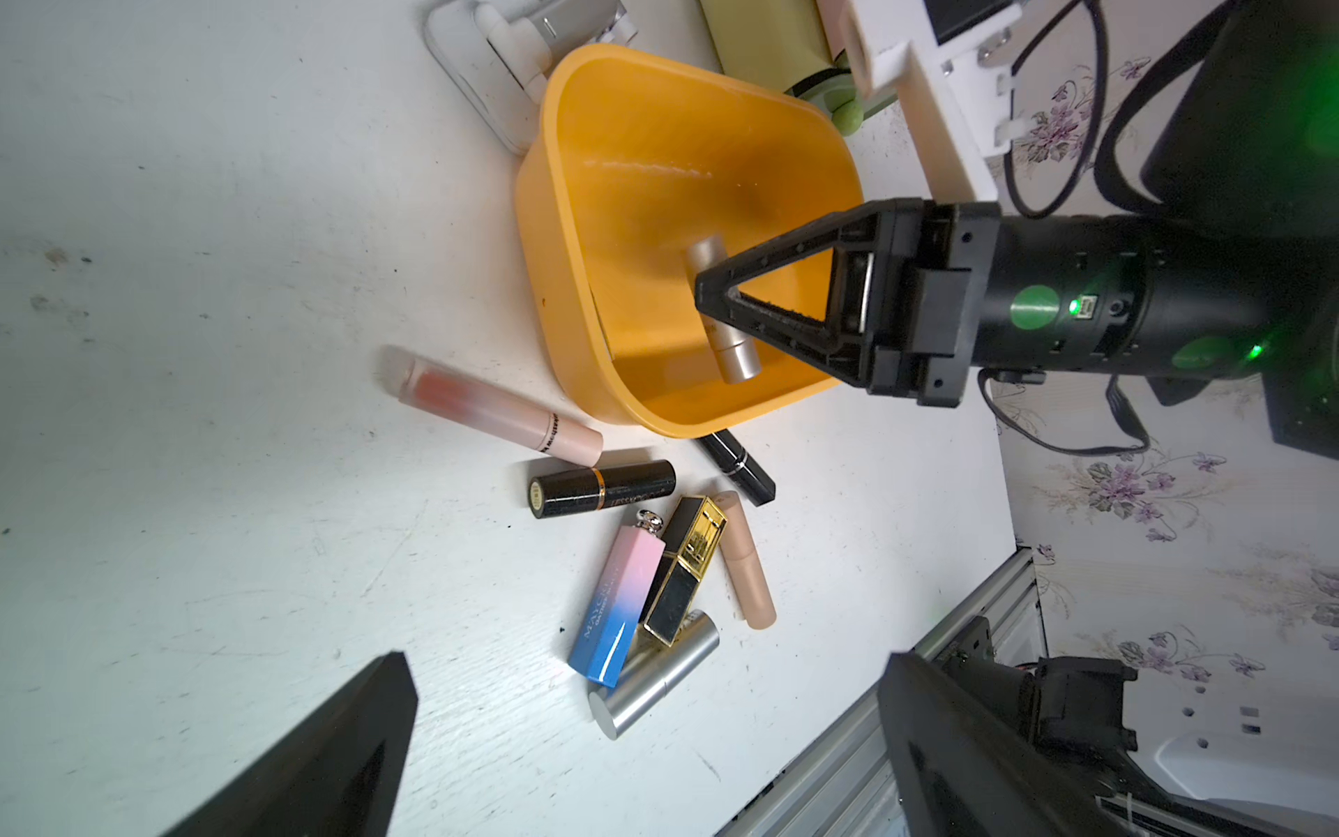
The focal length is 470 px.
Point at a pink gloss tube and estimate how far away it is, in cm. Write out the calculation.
Pixel: (453, 396)
Edge pixels: (405, 378), (601, 451)
Size in pixels = sqrt((601 - 405)^2 + (451 - 378)^2) = 209 px
Physical size: about 9.0 cm
Depth = focal length * physical size / size in pixels = 470 * 9.0 / 209 = 20.2 cm
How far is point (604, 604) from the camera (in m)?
0.23
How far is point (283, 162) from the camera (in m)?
0.18
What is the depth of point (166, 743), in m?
0.15
